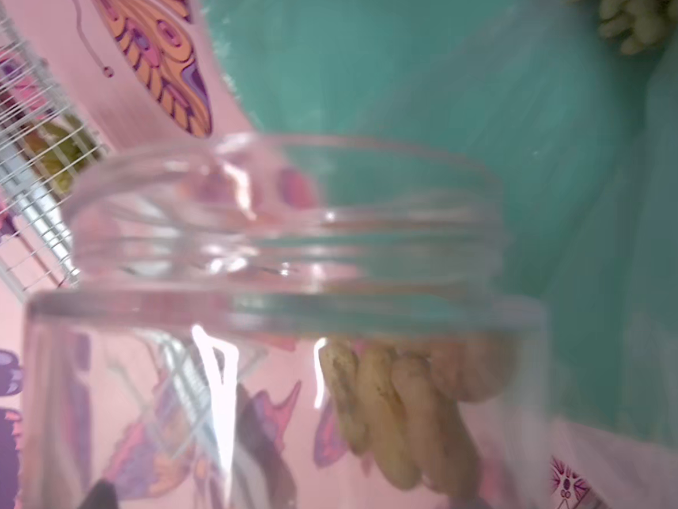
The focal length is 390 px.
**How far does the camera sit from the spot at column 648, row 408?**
119 mm

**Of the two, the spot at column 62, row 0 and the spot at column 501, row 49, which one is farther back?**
the spot at column 62, row 0

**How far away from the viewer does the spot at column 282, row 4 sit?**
186 mm

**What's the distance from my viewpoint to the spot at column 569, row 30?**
264 mm

